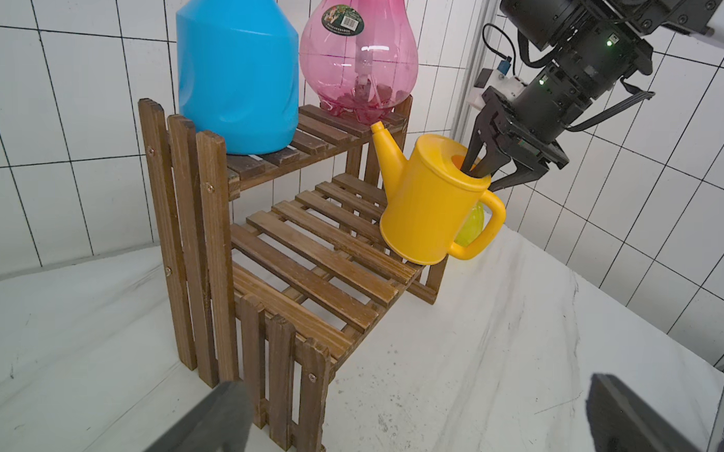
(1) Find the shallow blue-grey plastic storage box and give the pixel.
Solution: shallow blue-grey plastic storage box not found
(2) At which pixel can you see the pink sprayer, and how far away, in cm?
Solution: (357,43), 35 cm
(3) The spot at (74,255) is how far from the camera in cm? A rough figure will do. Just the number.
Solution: 56
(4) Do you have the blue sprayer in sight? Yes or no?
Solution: yes
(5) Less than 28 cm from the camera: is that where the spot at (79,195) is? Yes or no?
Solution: no
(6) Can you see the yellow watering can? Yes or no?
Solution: yes
